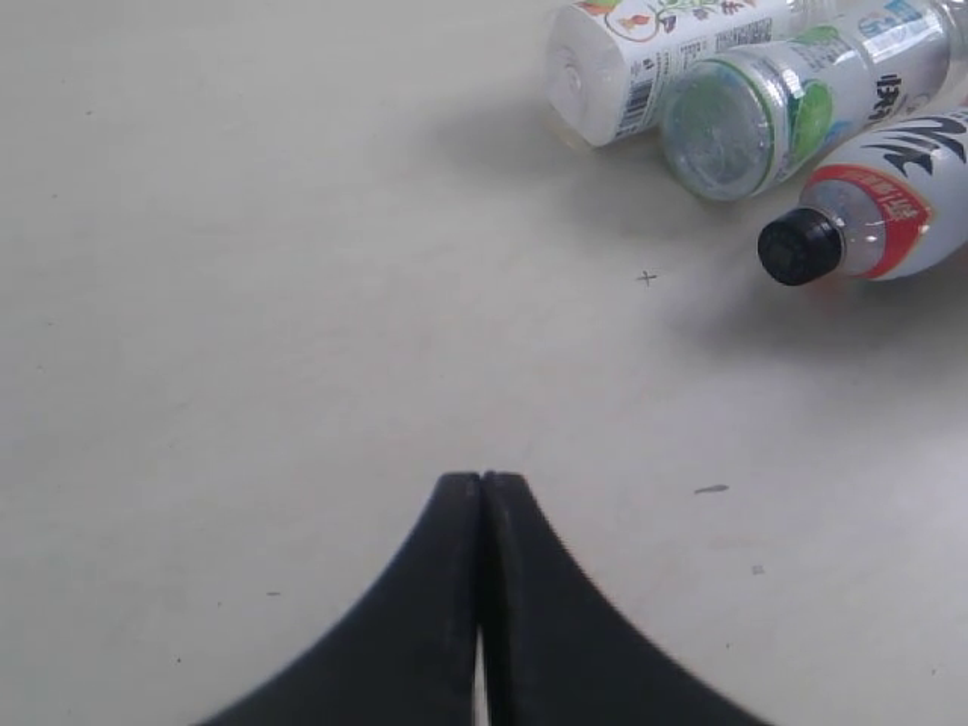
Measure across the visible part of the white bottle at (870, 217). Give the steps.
Real size ≈ 6.1 cm
Edges: (854, 140), (883, 279)
Apparent size = sqrt((883 - 854)^2 + (279 - 140)^2) = 142 px
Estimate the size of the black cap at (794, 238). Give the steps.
Real size ≈ 2.8 cm
Edges: (783, 217), (816, 277)
Apparent size = sqrt((816 - 783)^2 + (277 - 217)^2) = 68 px
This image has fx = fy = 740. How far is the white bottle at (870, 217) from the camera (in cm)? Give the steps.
Distance = focal length * real size / apparent size = 740 * 6.1 / 142 = 31.8 cm
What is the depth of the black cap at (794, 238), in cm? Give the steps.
Distance = focal length * real size / apparent size = 740 * 2.8 / 68 = 30.5 cm
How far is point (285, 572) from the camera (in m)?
0.256
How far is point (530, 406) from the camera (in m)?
0.302
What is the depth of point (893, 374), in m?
0.326
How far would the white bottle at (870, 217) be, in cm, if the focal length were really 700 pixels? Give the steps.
Distance = focal length * real size / apparent size = 700 * 6.1 / 142 = 30.1 cm
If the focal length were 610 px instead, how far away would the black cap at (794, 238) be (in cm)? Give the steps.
Distance = focal length * real size / apparent size = 610 * 2.8 / 68 = 25.1 cm
